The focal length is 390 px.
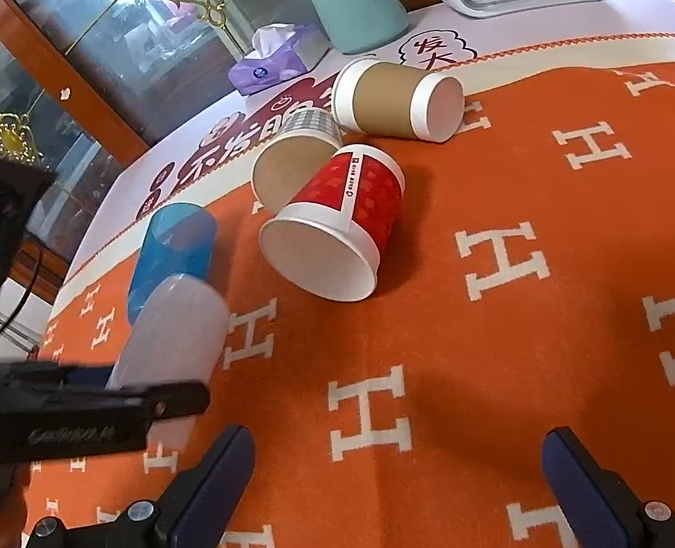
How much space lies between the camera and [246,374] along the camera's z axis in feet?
0.824

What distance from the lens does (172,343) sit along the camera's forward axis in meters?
0.196

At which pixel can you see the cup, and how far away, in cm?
[174,331], 19.8 cm

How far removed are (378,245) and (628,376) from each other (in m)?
0.146

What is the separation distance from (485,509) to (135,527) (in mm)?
143

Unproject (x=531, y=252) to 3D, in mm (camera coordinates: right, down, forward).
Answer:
(107, -15, 196)

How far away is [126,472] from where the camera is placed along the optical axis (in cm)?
26.5

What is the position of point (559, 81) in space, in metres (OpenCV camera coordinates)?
(0.185, -0.181, 0.268)

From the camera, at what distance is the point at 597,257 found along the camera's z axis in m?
0.174

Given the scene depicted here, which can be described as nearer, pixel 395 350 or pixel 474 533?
pixel 474 533

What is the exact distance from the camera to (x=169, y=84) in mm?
693

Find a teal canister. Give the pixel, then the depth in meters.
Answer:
(355, 2), 0.428 meters

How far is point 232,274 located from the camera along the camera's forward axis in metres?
0.321

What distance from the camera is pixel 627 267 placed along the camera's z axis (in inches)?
6.37

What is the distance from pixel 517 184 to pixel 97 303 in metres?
0.528

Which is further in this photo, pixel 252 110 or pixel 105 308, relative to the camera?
pixel 252 110

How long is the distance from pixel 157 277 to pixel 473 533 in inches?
10.97

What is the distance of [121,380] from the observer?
0.171 metres

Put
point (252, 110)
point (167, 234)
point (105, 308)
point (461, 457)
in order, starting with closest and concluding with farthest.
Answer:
point (461, 457) < point (167, 234) < point (105, 308) < point (252, 110)
